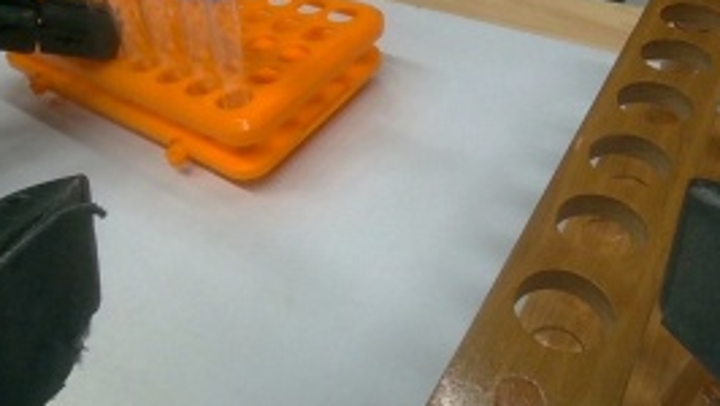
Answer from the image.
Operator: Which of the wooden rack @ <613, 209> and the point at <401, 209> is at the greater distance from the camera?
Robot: The point at <401, 209>.
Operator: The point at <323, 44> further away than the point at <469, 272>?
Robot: Yes.
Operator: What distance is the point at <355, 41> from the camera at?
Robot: Around 31 cm.
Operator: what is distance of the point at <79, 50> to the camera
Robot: Around 29 cm.
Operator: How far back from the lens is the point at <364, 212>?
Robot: Around 29 cm.
